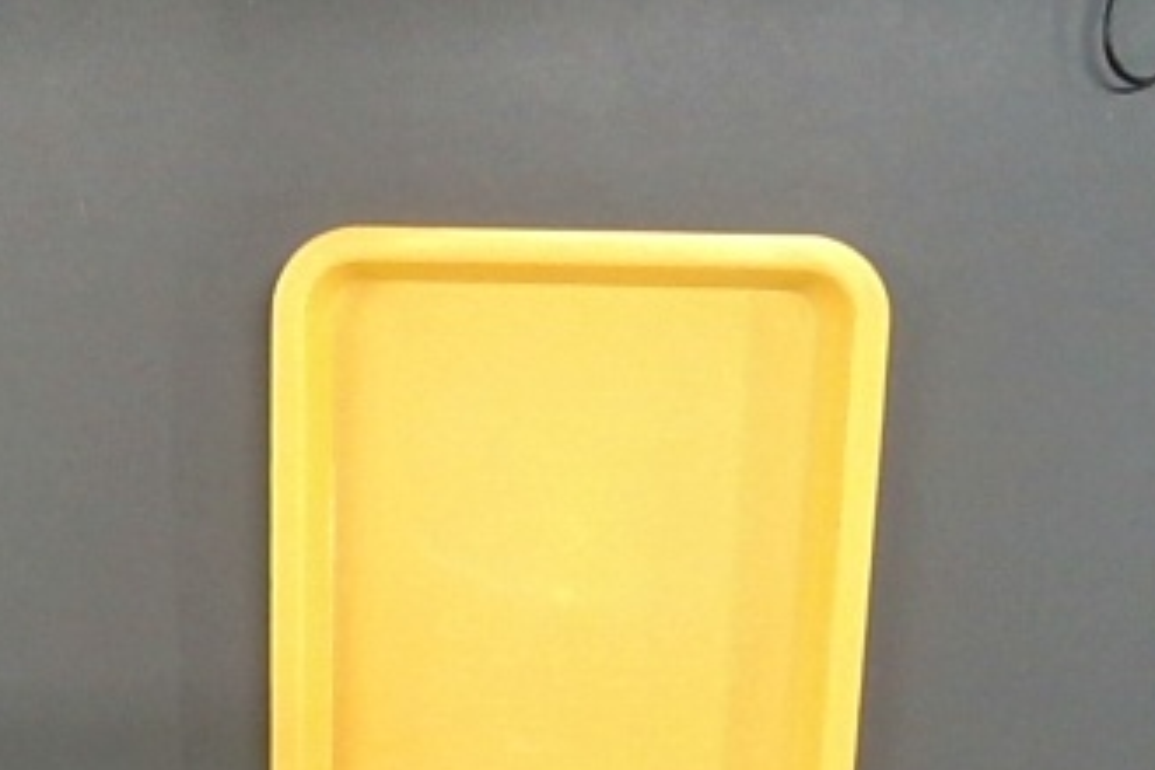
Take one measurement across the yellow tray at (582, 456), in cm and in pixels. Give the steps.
Actual size ≈ 26.5 cm
Edges: (274, 586), (866, 600)
Size in the image = √((866 − 274)² + (600 − 586)²) = 592 px
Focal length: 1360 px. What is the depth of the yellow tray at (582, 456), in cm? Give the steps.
Depth = focal length × actual size ÷ size in the image = 1360 × 26.5 ÷ 592 = 60.9 cm
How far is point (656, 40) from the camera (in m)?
0.589
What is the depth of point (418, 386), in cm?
61.7
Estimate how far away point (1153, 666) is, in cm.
62.3
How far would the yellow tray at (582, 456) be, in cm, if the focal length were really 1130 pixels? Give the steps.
Depth = focal length × actual size ÷ size in the image = 1130 × 26.5 ÷ 592 = 50.6 cm
